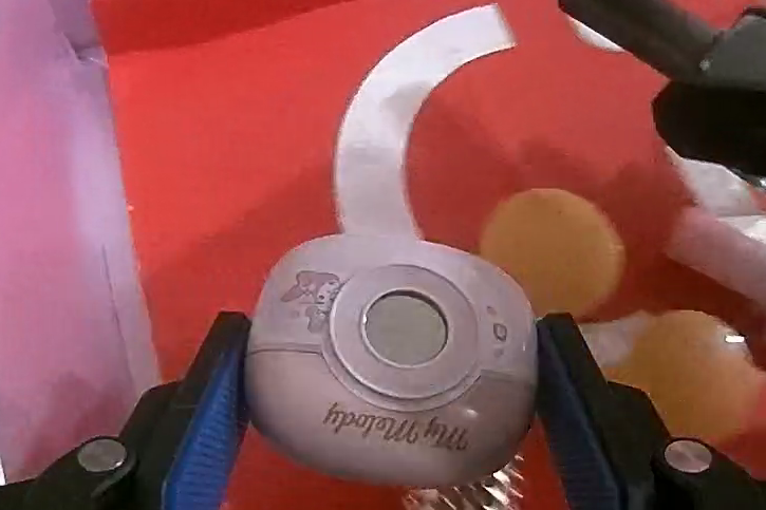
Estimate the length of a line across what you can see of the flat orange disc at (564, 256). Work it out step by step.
Physical size ≈ 3.8 cm
Opposite edges: (507, 198), (607, 300)
Size in pixels = sqrt((607 - 507)^2 + (300 - 198)^2) = 143 px
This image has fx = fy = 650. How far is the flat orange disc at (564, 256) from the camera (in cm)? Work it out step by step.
Depth = focal length * physical size / size in pixels = 650 * 3.8 / 143 = 17.3 cm
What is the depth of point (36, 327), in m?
0.118
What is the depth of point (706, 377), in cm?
14.8
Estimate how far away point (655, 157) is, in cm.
20.2
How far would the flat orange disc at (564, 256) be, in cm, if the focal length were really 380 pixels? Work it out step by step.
Depth = focal length * physical size / size in pixels = 380 * 3.8 / 143 = 10.1 cm
